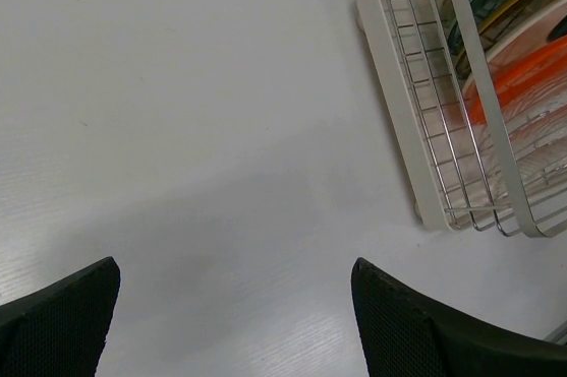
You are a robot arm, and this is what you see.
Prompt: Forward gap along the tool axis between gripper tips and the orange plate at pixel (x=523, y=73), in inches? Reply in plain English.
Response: The along-axis distance from the fingertips to the orange plate at pixel (x=523, y=73) works out to 10 in.

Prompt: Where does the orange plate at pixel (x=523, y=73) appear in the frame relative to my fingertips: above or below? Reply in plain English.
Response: In the frame, the orange plate at pixel (x=523, y=73) is above the fingertips.

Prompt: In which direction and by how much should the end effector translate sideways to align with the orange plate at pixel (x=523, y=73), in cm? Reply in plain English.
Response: The left/right displacement of the orange plate at pixel (x=523, y=73) relative to the tool tip is 26 cm to the right.

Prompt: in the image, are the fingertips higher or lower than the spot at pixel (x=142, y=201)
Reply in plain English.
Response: The fingertips are lower in the image.

